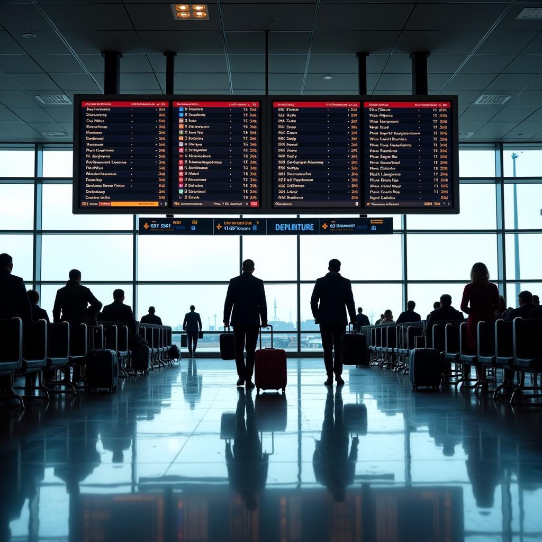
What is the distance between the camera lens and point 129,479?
2801mm

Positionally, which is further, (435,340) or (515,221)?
(515,221)

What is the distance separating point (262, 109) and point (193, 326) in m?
9.69

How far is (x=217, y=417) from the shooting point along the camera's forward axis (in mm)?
4867

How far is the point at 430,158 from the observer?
7.62 m

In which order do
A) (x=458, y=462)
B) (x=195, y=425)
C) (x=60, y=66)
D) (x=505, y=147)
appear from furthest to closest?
(x=505, y=147), (x=60, y=66), (x=195, y=425), (x=458, y=462)

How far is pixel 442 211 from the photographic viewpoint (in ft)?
24.7

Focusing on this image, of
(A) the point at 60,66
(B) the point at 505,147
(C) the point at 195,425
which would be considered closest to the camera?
(C) the point at 195,425

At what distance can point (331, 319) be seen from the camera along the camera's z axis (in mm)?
7922

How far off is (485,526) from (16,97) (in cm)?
1133

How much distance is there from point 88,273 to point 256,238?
15.2ft

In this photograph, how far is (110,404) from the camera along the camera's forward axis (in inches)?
233

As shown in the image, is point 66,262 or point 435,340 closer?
point 435,340

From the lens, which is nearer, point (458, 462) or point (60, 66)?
point (458, 462)

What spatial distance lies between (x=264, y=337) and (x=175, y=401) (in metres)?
11.2

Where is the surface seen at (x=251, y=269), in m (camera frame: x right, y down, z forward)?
(-0.24, -0.02, 7.68)

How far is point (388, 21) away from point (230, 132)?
2382 mm

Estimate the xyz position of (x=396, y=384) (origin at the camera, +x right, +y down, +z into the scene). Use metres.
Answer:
(1.68, 1.52, 8.37)

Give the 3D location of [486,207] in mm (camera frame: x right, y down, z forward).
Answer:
(5713, -1675, 16500)

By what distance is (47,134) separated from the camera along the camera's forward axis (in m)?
14.4

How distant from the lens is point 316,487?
262 centimetres

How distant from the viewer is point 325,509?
230cm

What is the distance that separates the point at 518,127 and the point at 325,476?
506 inches
